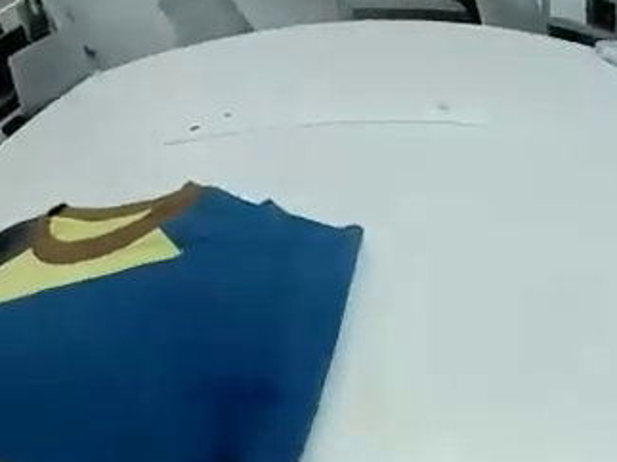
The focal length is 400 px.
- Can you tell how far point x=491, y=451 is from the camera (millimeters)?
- 114 mm
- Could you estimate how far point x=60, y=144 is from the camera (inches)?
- 18.1 in
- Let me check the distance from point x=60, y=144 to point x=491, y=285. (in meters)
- 0.522 m
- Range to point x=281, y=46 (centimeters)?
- 64.6 cm
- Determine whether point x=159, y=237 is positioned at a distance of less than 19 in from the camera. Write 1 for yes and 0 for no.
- 1
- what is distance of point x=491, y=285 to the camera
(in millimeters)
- 174 mm
